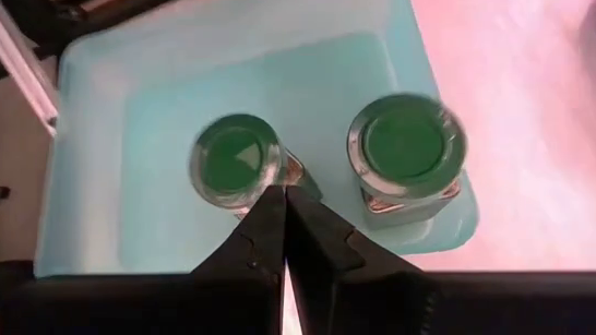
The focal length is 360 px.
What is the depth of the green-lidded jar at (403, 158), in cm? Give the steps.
Physical size ≈ 4.4 cm
Edge pixels: (356, 173), (465, 139)
Size in pixels = √((465 − 356)² + (173 − 139)²) = 114 px
Depth = focal length × physical size / size in pixels = 360 × 4.4 / 114 = 13.9 cm
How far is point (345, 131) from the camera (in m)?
0.27
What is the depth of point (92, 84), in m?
0.33
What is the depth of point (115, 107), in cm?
33.6
